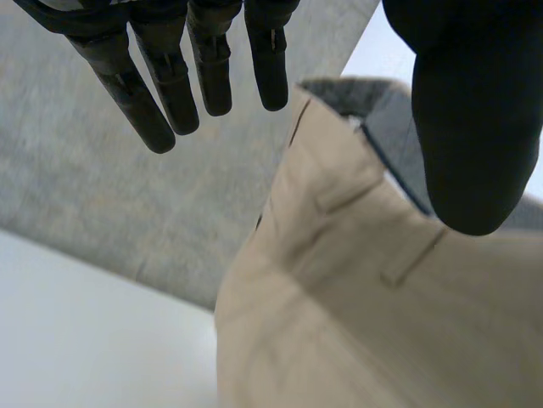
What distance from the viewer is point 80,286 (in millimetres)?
469

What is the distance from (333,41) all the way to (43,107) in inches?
17.57

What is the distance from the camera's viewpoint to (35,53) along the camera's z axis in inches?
17.10

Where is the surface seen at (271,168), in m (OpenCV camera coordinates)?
(-0.001, -0.063, 0.555)

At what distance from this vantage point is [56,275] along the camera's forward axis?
0.461 m

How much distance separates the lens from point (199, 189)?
20.72 inches

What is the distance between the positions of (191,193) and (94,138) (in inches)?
6.13

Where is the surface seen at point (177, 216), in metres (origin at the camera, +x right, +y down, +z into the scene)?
(-0.148, 0.015, 0.523)

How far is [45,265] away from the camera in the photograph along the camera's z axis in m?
0.462

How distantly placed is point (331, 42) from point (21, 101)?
0.465 m

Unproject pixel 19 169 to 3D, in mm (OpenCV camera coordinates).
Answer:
(-348, -51, 455)

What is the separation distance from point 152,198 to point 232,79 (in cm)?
22.0

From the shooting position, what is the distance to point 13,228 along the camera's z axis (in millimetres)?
467

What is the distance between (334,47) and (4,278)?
585mm

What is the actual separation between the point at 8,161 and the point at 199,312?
351 mm

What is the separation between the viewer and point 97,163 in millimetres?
478

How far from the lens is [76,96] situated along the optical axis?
456 mm

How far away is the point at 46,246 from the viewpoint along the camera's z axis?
482mm
